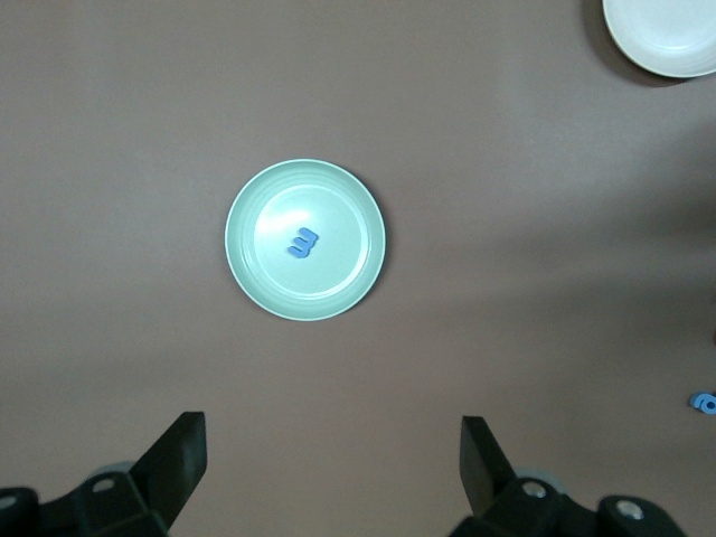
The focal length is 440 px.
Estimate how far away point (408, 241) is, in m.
0.556
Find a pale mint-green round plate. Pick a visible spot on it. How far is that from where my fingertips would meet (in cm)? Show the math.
Where the fingertips would meet: at (334, 437), depth ≈ 16.4 cm
Pale mint-green round plate: at (304, 224), depth ≈ 55.3 cm
Ahead = object depth − fingertip depth = 55.3 − 16.4 = 38.9 cm
Right of the fingertips ≈ -6.2 cm
Down from the fingertips ≈ -12.5 cm
Distance = √(ahead² + right² + down²) = √(38.9² + (-6.2)² + (-12.5)²) = 41.3 cm
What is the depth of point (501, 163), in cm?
54.0
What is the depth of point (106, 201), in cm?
56.5
